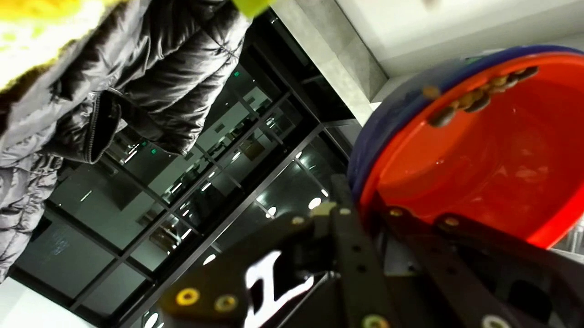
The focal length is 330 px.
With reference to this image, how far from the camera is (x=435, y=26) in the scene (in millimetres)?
3604

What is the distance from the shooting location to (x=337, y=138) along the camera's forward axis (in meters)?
5.19

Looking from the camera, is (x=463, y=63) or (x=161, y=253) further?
(x=161, y=253)

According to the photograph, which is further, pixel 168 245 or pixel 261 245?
pixel 168 245

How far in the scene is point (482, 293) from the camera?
0.255 ft

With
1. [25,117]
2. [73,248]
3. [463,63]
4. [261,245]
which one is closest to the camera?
[261,245]

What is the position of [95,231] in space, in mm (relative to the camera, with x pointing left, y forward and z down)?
(2539, 4321, 876)

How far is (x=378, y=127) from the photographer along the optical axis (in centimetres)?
13.8

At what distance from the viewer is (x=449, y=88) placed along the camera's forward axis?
11.9 centimetres

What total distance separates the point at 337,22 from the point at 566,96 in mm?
4556

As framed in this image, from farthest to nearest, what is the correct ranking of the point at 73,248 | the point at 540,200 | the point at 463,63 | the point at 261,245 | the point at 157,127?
1. the point at 73,248
2. the point at 157,127
3. the point at 540,200
4. the point at 463,63
5. the point at 261,245

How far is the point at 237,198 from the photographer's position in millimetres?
4749

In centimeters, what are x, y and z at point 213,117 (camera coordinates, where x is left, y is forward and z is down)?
(108.1, 459.8, -64.3)

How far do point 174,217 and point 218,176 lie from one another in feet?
2.62

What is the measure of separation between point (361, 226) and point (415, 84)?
0.06m

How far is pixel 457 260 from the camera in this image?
0.09 meters

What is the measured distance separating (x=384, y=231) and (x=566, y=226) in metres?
0.12

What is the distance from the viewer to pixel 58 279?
4210 millimetres

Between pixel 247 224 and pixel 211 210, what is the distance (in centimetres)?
56.2

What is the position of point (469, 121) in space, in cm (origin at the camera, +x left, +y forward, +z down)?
(-9.9, 18.7, -2.4)

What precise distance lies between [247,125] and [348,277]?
15.565 ft

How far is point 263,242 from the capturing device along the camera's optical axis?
0.11 metres

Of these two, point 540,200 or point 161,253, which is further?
point 161,253
